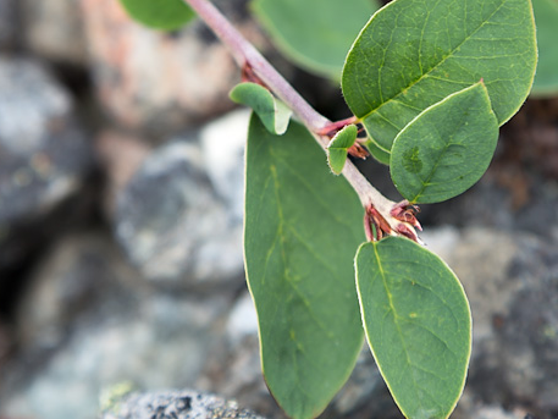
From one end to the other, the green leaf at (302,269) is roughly 1.2 in.
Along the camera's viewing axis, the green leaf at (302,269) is 4.7 in out.
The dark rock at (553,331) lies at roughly 5.6 in from the camera.
